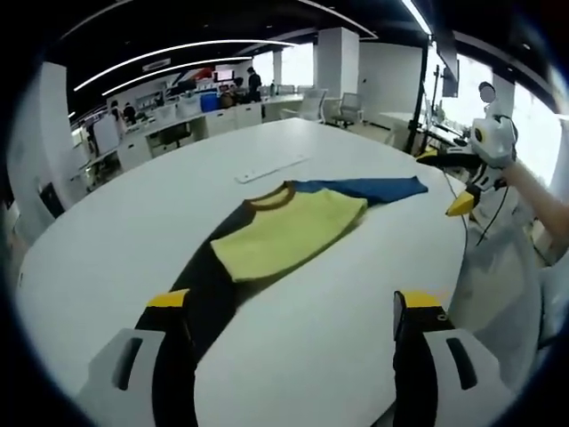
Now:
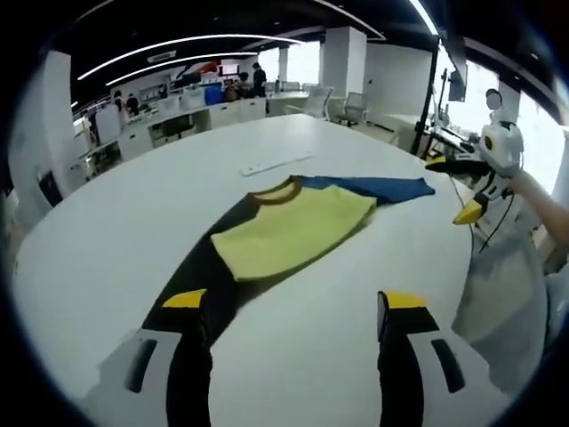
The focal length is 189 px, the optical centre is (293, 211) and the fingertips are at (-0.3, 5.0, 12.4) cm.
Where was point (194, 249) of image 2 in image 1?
[195, 255]
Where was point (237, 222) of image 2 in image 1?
[235, 228]
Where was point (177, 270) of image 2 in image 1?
[179, 276]
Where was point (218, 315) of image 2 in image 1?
[218, 314]
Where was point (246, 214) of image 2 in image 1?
[243, 220]
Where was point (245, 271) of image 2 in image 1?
[242, 273]
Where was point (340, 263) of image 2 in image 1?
[332, 263]
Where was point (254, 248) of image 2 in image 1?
[251, 251]
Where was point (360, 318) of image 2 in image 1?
[358, 316]
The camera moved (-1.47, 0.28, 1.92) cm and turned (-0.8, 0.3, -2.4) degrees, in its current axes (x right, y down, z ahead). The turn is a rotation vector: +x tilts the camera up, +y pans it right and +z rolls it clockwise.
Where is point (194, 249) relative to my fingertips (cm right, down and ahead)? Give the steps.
Same point in image 1: (195, 255)
Lens distortion: too large to triangulate
Estimated depth ≈ 29.3 cm
Right of the camera ≈ -17.4 cm
Down from the camera ≈ 6.7 cm
Offset = (right, down, depth) - fingertips = (-17.4, 6.7, 29.3) - (-0.3, 5.0, 12.4) = (-17.1, 1.7, 16.9) cm
Is that point where the fingertips would close? no
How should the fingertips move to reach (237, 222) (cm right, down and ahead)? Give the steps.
Same point in image 1: (235, 228)
Lens distortion: small
Without the rotation = (235, 228) rotated by (0.8, -0.3, 2.4) degrees = (233, 223)
Parallax in x = 233 - 237 = -4 px, too small to triangulate
Estimated depth ≈ 34.9 cm
Right of the camera ≈ -10.6 cm
Down from the camera ≈ 2.2 cm
Offset = (right, down, depth) - fingertips = (-10.6, 2.2, 34.9) - (-0.3, 5.0, 12.4) = (-10.3, -2.8, 22.5) cm
Is that point where the fingertips would close? no
